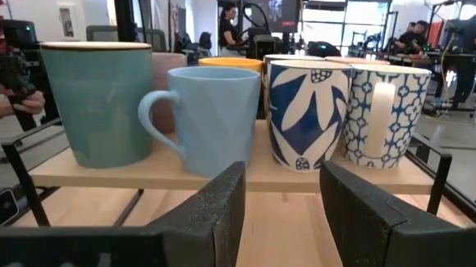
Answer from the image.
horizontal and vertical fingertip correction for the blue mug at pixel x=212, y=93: left: 5.3 cm, up: 0.0 cm
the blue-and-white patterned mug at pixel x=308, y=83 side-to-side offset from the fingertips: right: 3.2 cm
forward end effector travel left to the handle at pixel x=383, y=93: 14.8 cm
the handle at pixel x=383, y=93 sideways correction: right: 10.4 cm
